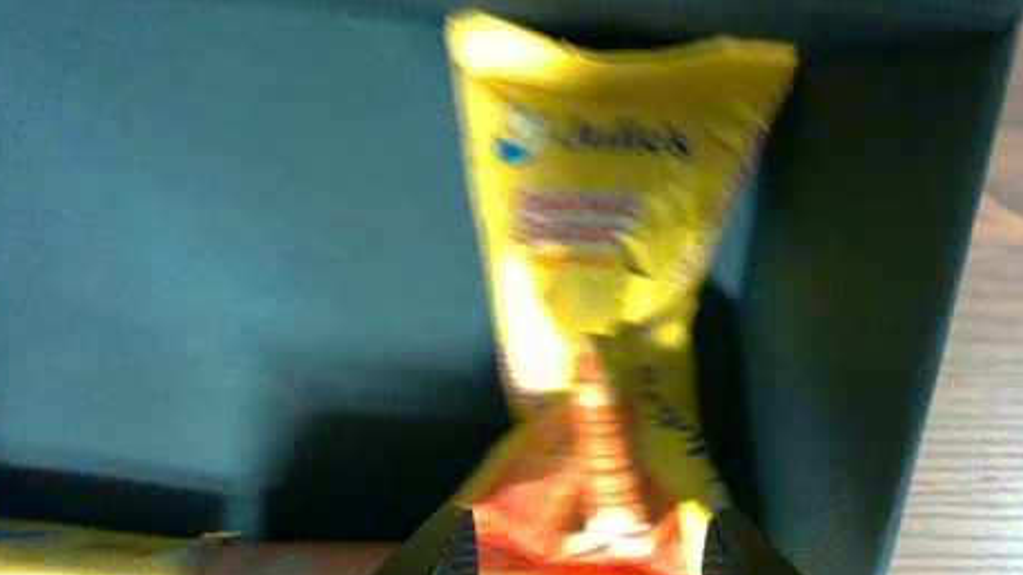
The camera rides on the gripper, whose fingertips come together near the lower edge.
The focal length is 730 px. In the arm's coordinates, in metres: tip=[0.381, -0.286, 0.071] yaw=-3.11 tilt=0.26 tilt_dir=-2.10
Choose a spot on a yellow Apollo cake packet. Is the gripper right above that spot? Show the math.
Yellow Apollo cake packet: at (611, 134)
Spot straight below the gripper: (554, 446)
Error right in the picture ~ 0.012 m
Error up in the picture ~ 0.052 m
Picture right, in the arm's axes = (cos(yaw), sin(yaw)) = (cos(-3.11), sin(-3.11)) = (-1.000, -0.032)
Picture up, in the arm's axes = (-sin(yaw), cos(yaw)) = (0.032, -1.000)
Move = error right * picture right + error up * picture up = 0.012 * (-1.000, -0.032) + 0.052 * (0.032, -1.000) = (-0.010, -0.052) m
New position = tip + move = (0.381, -0.286) + (-0.010, -0.052) = (0.371, -0.338) m
Distance to move = sqrt((-0.010)**2 + (-0.052)**2) = 0.053 m
Lined up (within 0.02 m)? 0.053 >= 0.02, so no
